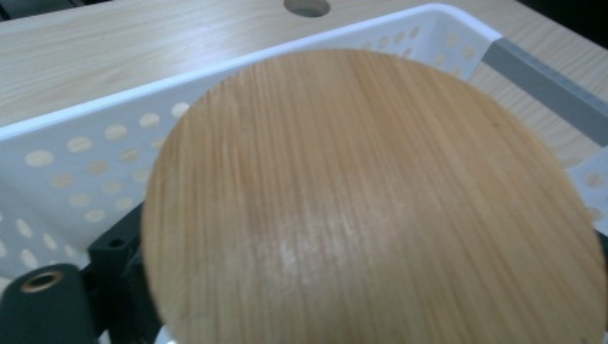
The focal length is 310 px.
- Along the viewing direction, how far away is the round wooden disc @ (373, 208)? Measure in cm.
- 4.2 cm
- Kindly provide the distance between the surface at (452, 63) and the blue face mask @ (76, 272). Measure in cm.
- I don't see any blue face mask in this image.
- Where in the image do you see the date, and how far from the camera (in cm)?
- I can't see the date here.
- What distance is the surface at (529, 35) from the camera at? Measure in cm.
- 34.0 cm
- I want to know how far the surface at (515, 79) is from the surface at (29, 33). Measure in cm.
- 36.7 cm
